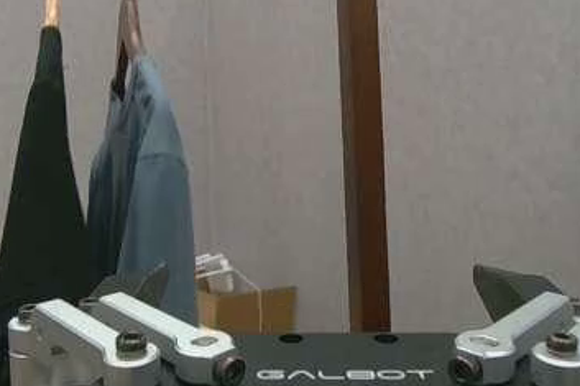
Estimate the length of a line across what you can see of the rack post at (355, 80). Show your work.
Actual span ≈ 4.6 cm
Edge pixels: (341, 81), (381, 79)
Span in pixels = √((381 - 341)² + (81 - 79)²) = 40 px
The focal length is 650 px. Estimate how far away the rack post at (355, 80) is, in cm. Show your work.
Distance from the camera = focal length · actual span / span in pixels = 650 · 4.6 / 40 = 74.7 cm
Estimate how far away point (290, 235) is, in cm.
219.9
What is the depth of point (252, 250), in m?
2.382
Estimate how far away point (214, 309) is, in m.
2.002
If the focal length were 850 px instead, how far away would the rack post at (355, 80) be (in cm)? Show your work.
Distance from the camera = focal length · actual span / span in pixels = 850 · 4.6 / 40 = 97.7 cm
